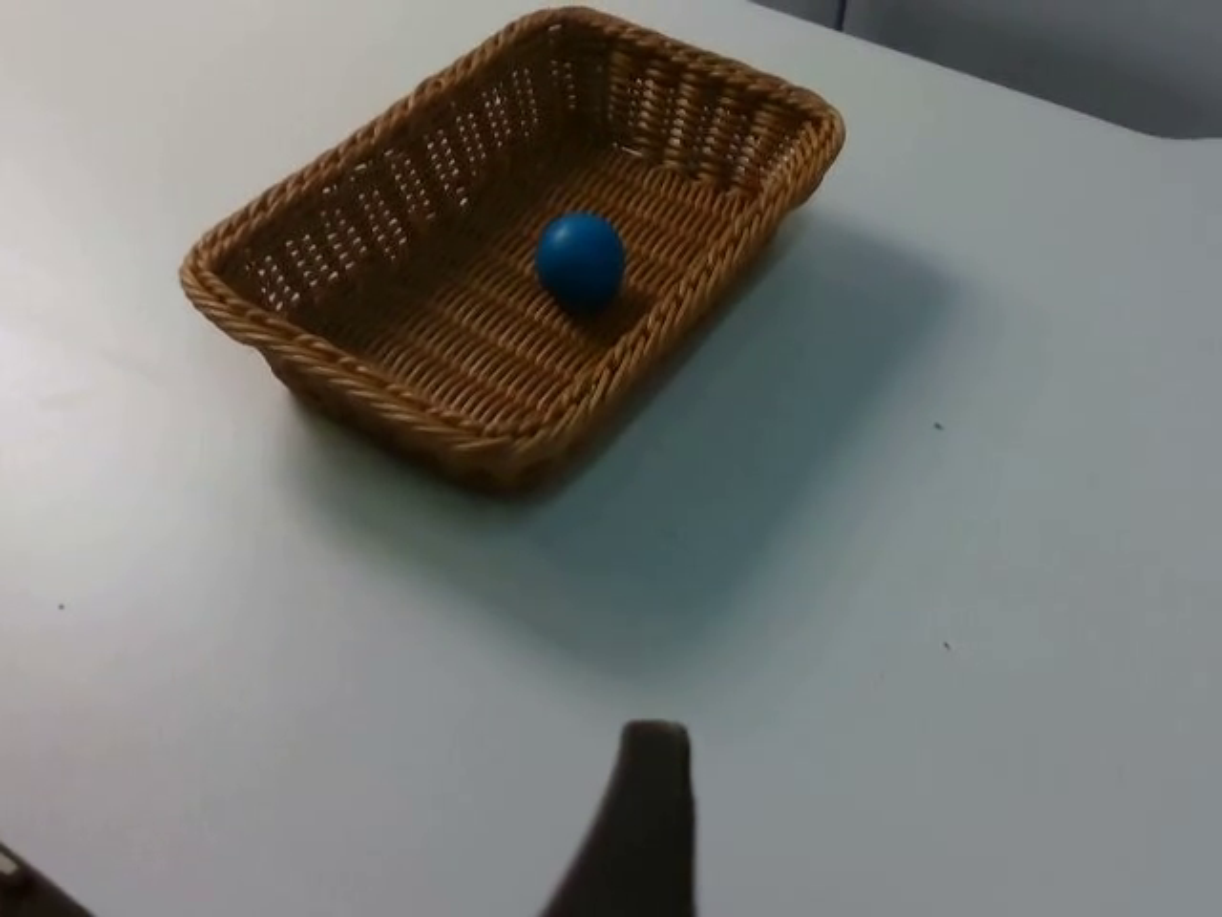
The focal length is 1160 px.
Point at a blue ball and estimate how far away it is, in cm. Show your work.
Position in the image: (579, 258)
Edges: (547, 227), (615, 294)
Size in the image = √((615 − 547)² + (294 − 227)²) = 95 px
Actual size ≈ 4.5 cm
Distance = focal length × actual size ÷ size in the image = 1160 × 4.5 ÷ 95 = 54.9 cm
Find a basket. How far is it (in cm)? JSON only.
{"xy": [375, 276], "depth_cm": 57.8}
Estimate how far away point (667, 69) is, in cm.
62.5
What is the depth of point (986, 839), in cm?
41.1
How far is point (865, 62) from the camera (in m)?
0.752
